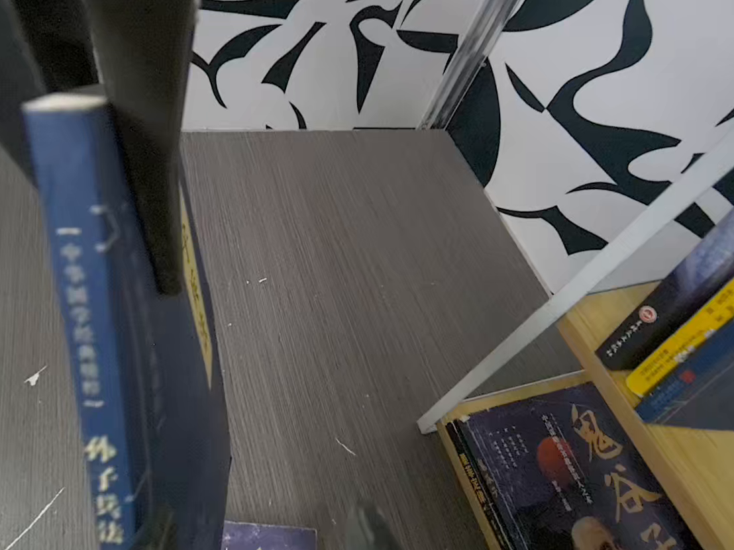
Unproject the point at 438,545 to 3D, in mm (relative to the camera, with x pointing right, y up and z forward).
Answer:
(56, -220, 413)

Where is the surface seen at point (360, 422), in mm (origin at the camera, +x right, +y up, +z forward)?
(-12, -135, 446)

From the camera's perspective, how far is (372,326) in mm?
515

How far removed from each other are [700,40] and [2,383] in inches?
28.68

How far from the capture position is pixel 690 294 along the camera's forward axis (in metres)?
0.258

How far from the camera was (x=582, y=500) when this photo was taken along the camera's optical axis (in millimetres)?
412

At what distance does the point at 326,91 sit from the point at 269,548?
0.605 m

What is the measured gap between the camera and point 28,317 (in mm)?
370

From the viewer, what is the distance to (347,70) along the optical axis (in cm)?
69.7

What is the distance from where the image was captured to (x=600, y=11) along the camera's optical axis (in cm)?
59.8

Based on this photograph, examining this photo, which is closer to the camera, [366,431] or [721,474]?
[721,474]

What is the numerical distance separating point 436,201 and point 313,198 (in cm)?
18.6

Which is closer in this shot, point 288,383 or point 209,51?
point 288,383

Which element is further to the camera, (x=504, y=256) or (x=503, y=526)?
(x=504, y=256)

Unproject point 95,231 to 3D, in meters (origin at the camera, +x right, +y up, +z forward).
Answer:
(-0.041, 0.006, 0.060)

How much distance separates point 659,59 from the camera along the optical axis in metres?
0.554

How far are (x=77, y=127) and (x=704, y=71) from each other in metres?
0.612

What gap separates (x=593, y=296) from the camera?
33.3 cm

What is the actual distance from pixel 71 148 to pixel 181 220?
0.123 ft

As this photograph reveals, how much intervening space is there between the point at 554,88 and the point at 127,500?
696 millimetres

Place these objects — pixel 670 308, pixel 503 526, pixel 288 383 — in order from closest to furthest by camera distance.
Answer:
1. pixel 670 308
2. pixel 503 526
3. pixel 288 383

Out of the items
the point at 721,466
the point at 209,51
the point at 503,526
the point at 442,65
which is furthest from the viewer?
the point at 442,65

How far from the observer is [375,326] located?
1.696 ft
